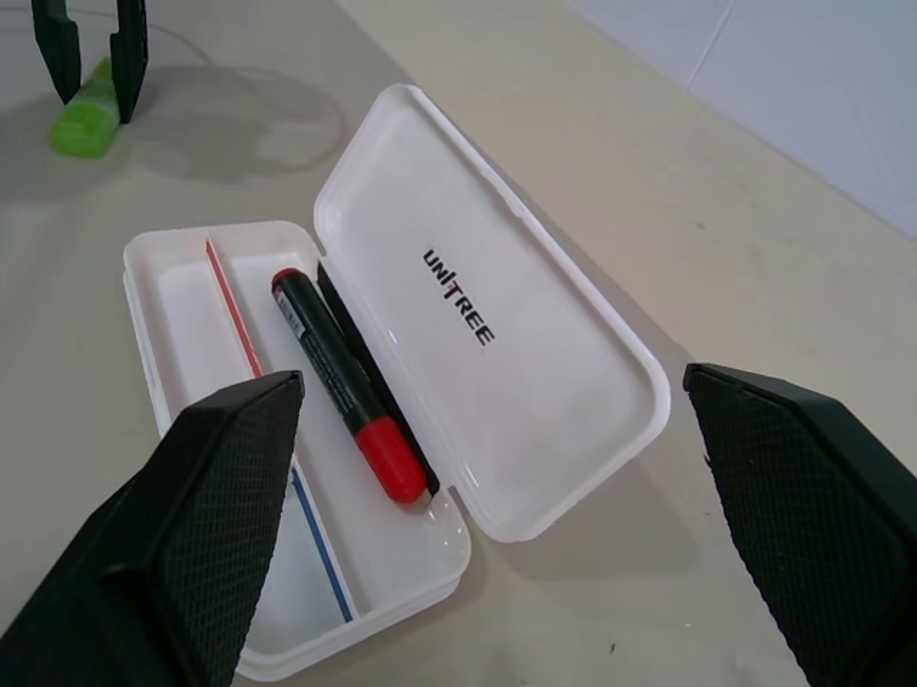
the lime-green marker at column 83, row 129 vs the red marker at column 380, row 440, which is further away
the lime-green marker
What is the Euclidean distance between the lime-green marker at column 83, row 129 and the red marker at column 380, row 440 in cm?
~23.5 cm
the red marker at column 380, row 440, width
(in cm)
~1.5 cm
